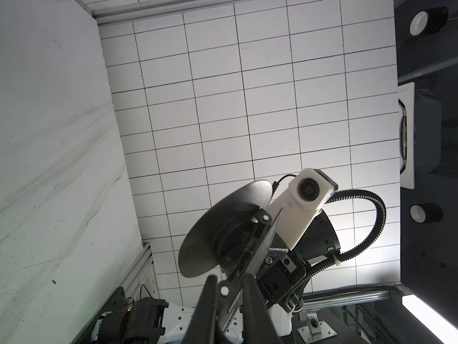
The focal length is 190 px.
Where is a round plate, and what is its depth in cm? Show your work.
Position in the image: (197, 258)
Endpoints: (181, 273), (260, 180)
Apparent size = √((260 - 181)² + (273 - 180)²) = 122 px
True size ≈ 8.8 cm
Depth = focal length · true size / apparent size = 190 · 8.8 / 122 = 13.7 cm
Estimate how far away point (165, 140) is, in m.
0.67
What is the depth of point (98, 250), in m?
0.48
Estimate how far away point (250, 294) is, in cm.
7.8
